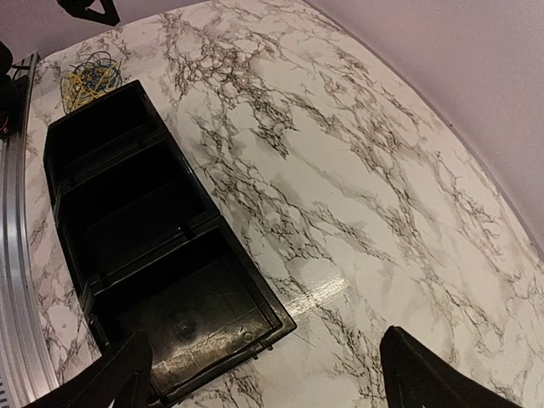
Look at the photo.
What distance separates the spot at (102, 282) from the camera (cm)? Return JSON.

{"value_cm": 22.4}

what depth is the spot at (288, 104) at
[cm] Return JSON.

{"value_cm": 44.6}

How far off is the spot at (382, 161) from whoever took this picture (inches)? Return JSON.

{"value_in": 15.9}

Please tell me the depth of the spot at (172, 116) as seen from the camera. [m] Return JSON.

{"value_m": 0.424}

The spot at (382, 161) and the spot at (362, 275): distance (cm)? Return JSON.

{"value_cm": 17.7}

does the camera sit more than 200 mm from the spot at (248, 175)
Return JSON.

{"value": true}

